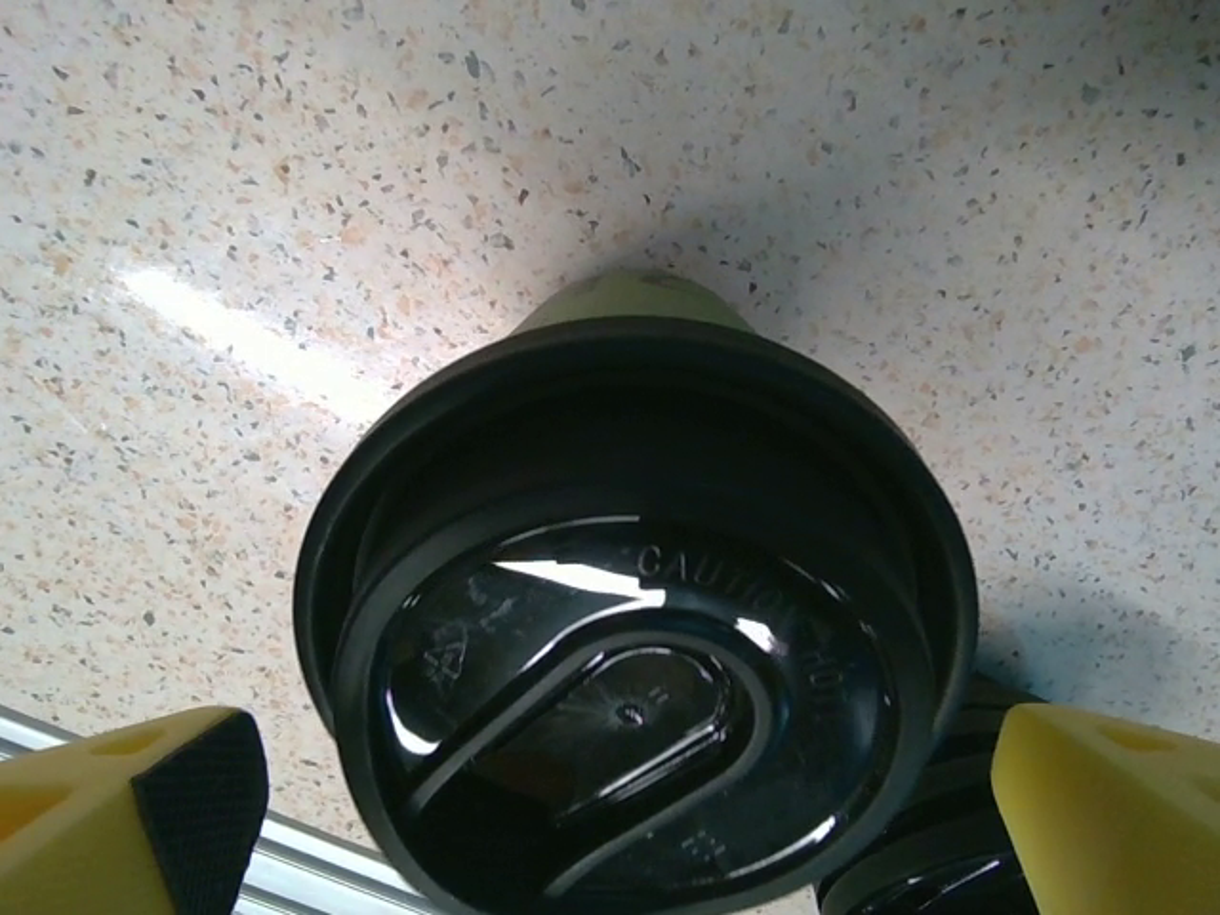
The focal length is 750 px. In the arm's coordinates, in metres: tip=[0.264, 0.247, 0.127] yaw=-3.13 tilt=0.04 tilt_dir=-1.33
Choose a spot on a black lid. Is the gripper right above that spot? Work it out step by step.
Black lid: at (630, 631)
Going straight down, the gripper lands at: (623, 742)
Error right in the picture ≈ 0.001 m
Error up in the picture ≈ 0.020 m
Picture right, in the arm's axes = (cos(yaw), sin(yaw)) = (cos(-3.13), sin(-3.13)) = (-1.000, -0.012)
Picture up, in the arm's axes = (-sin(yaw), cos(yaw)) = (0.012, -1.000)
Move = error right × picture right + error up × picture up = 0.001 × (-1.000, -0.012) + 0.020 × (0.012, -1.000) = (-0.001, -0.020) m
Target = tip + move = (0.264, 0.247) + (-0.001, -0.020) = (0.263, 0.227) m
Length of the move = √((-0.001)² + (-0.020)²) = 0.02002 m
Lined up (within 0.02 m)? 0.02002 ≥ 0.02, so no
